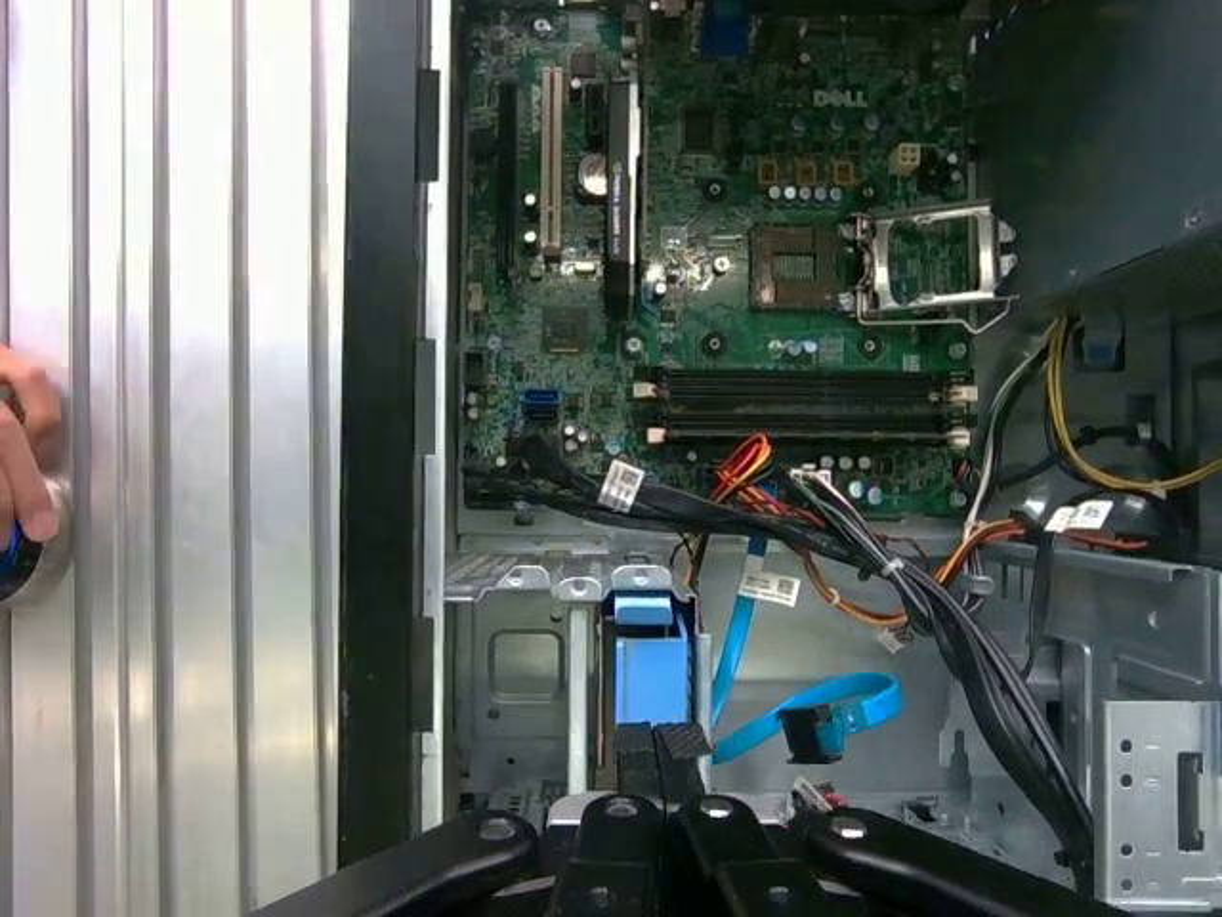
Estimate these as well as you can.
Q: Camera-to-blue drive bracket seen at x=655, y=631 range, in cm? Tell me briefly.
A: The depth is 22.4 cm.
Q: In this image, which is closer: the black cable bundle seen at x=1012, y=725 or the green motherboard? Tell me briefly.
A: Should be the black cable bundle.
